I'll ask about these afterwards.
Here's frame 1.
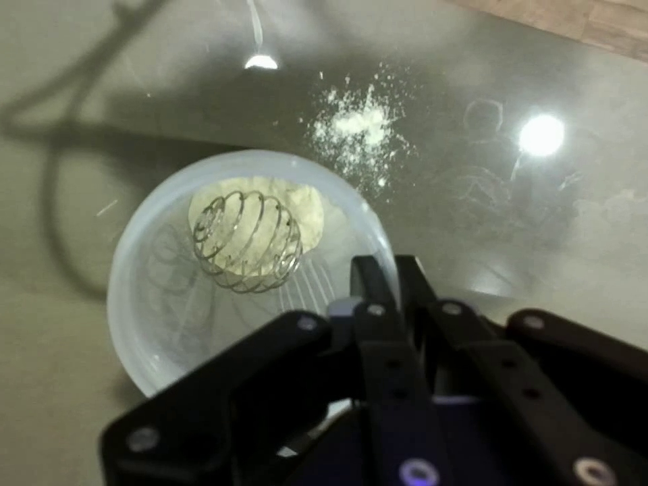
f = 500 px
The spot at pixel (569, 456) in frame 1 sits 7.4 cm from the camera.
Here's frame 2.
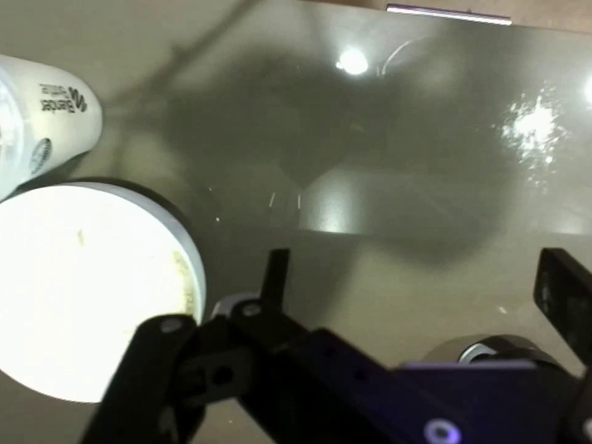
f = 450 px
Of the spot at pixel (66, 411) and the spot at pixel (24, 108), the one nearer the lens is the spot at pixel (24, 108).
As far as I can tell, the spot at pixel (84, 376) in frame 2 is 35.2 cm from the camera.
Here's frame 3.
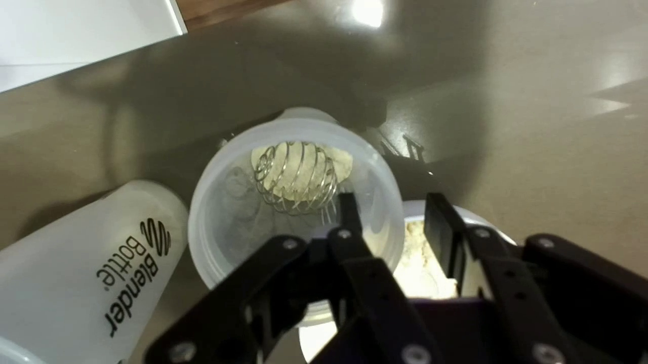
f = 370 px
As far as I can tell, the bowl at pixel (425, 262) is 23.5 cm from the camera.
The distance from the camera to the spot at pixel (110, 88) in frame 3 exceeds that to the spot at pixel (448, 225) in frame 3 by 10.9 cm.
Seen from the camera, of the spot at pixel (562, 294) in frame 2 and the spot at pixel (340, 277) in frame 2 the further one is the spot at pixel (340, 277) in frame 2.
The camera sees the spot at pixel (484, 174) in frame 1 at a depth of 29.3 cm.
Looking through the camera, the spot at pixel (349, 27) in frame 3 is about 24.8 cm away.
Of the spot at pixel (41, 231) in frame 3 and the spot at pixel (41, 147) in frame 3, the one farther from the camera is the spot at pixel (41, 147) in frame 3.
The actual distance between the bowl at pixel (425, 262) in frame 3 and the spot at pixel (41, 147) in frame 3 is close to 27.9 cm.
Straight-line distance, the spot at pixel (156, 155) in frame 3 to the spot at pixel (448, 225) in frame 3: 21.6 cm.
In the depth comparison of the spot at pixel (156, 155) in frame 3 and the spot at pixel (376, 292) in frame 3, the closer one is the spot at pixel (376, 292) in frame 3.
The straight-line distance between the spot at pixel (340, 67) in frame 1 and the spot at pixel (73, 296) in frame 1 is 19.4 cm.
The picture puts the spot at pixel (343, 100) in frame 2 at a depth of 35.4 cm.
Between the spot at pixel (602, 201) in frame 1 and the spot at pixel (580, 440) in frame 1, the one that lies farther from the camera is the spot at pixel (602, 201) in frame 1.
